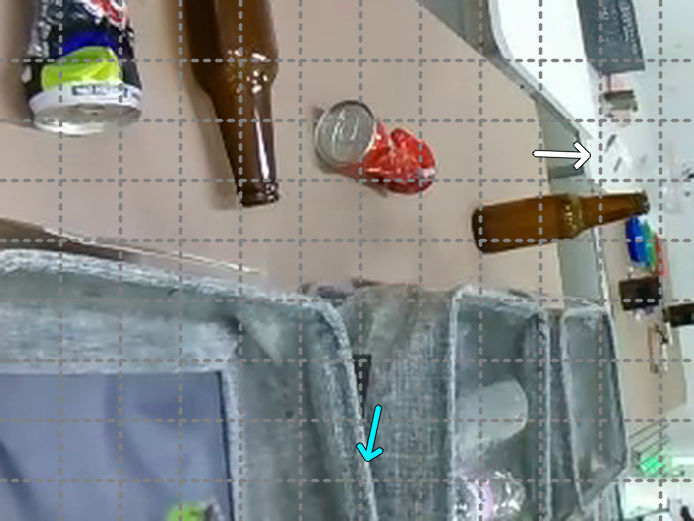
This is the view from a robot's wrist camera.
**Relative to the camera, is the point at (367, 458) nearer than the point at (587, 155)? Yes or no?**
Yes

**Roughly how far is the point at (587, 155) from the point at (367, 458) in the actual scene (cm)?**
170.9 cm

